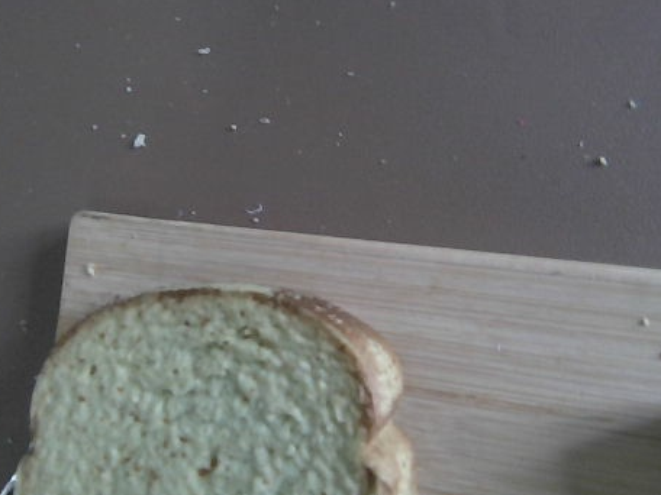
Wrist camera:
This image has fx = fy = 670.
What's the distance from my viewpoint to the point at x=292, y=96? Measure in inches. 8.5 inches
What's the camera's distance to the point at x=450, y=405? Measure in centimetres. 18.1 centimetres
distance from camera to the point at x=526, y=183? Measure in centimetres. 20.0 centimetres
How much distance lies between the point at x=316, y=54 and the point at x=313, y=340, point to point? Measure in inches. 4.3 inches
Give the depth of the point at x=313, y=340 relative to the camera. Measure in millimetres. 141 millimetres
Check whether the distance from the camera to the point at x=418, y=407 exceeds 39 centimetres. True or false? false
